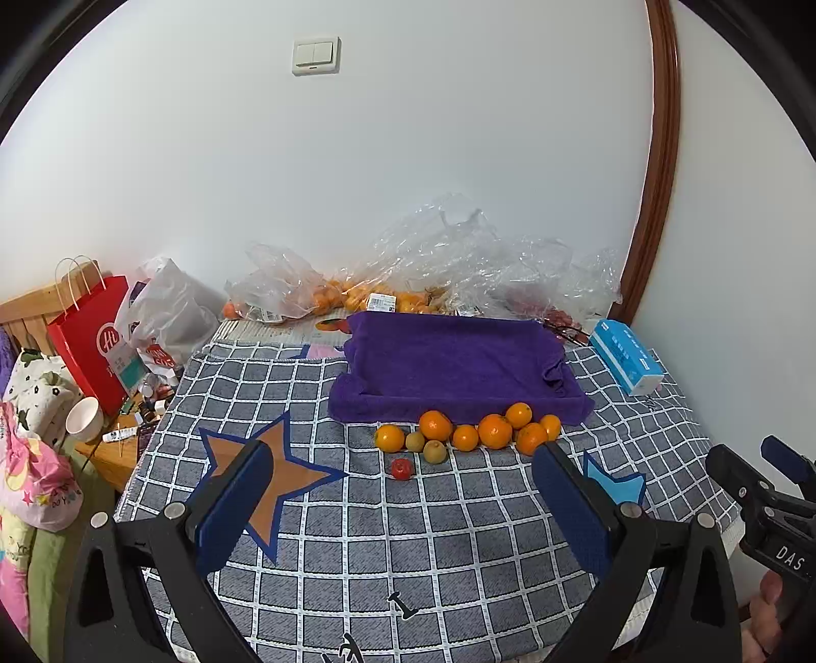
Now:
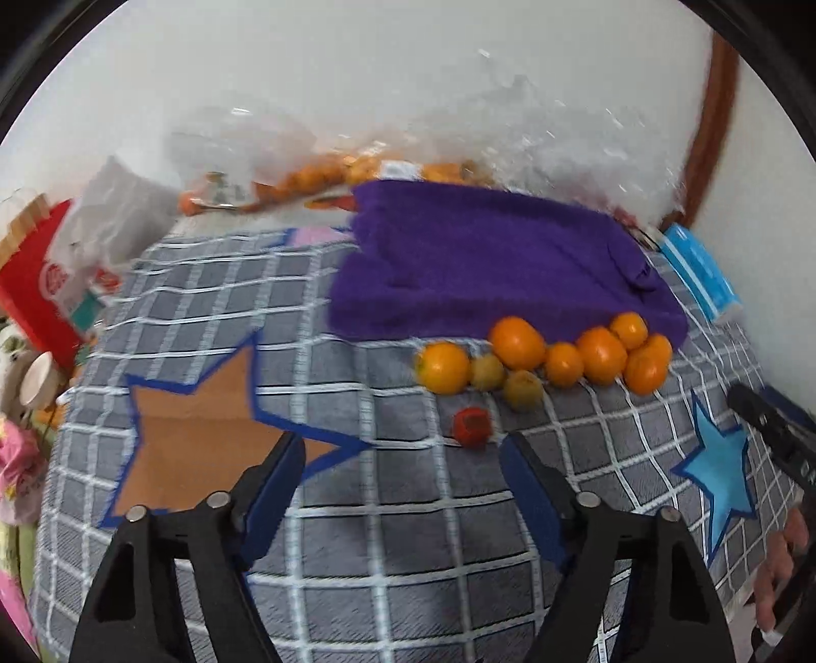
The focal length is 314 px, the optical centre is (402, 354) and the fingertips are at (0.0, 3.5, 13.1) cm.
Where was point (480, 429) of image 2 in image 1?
[406, 471]
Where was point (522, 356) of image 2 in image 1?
[436, 433]
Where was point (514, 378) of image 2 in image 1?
[428, 444]
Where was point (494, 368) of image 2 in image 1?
[419, 439]
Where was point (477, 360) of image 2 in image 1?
[409, 435]
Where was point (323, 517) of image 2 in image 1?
[319, 507]
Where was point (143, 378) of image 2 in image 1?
[212, 431]
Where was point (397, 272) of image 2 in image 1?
[369, 384]
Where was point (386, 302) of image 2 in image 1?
[360, 402]
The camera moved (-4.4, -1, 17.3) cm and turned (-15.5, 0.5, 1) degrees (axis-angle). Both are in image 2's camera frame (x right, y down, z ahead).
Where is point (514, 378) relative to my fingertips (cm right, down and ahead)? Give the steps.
Match in image 1: (428, 444)
Lens distortion: small
With the camera's turn undone = (428, 444) rotated by (15.5, -0.5, -1) degrees = (425, 356)
Parallax in x = 425 - 514 = -89 px
Pixels from centre = 425 - 402 = 23 px
Depth = (focal length · move right - pixels from centre · move ahead) / parallax = (314 · (-4.4) - 23 · 17.3) / (-89) = (-1381.6 - 397.9) / (-89) = -1779.5 / (-89) = 20.0 cm
Right of the camera ≈ 7.5 cm
Down from the camera ≈ 1.6 cm
From the fingertips = (right, down, depth) - fingertips = (7.5, 1.6, 20.0) - (0.0, 3.5, 13.1) = (7.5, -1.9, 6.9) cm
Between the fingers? no
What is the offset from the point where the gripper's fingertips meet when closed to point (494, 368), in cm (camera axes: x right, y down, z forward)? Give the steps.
Match in image 1: (419, 439)
Lens distortion: small
With the camera's turn undone = (419, 439) rotated by (15.5, -0.5, -1) degrees = (416, 352)
Parallax in x = 416 - 494 = -78 px
Pixels from centre = 416 - 402 = 14 px
Depth = (focal length · move right - pixels from centre · move ahead) / parallax = (314 · (-4.4) - 14 · 17.3) / (-78) = (-1381.6 - 242.2) / (-78) = -1623.8 / (-78) = 20.8 cm
Right of the camera ≈ 6.3 cm
Down from the camera ≈ 1.0 cm
From the fingertips = (right, down, depth) - fingertips = (6.3, 1.0, 20.8) - (0.0, 3.5, 13.1) = (6.3, -2.5, 7.7) cm
Between the fingers? no
